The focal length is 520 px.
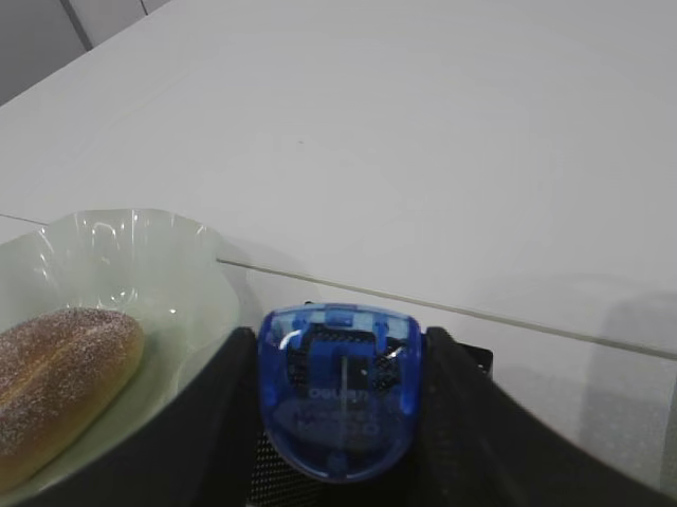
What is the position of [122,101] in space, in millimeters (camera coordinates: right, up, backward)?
(-271, 163, -648)

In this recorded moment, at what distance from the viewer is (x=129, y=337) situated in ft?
0.981

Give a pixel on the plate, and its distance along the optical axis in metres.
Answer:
(126, 254), 0.360 metres

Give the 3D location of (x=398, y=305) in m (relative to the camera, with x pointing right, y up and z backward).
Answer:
(0.037, -0.046, -0.329)

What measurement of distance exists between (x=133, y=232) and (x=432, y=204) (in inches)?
8.50

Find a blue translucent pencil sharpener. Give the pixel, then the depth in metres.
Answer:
(339,393), 0.107 metres

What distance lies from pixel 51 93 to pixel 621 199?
708mm

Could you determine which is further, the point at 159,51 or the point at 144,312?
the point at 159,51

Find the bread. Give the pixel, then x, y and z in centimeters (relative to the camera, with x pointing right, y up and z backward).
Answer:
[59,370], at (-14.0, -6.8, -26.1)

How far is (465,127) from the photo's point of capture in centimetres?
46.6

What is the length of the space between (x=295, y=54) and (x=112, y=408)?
0.494 meters

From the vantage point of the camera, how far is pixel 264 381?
4.26 inches

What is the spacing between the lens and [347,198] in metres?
0.420

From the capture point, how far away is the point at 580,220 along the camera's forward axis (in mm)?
356

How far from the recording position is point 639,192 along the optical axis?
1.198 feet

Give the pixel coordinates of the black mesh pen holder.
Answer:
(264, 477)

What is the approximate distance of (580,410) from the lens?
0.260 metres

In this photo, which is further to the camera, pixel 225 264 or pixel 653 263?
pixel 225 264

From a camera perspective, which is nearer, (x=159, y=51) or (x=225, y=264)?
(x=225, y=264)

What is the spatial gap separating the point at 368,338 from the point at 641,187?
1.101 ft

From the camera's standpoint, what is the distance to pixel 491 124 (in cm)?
46.3
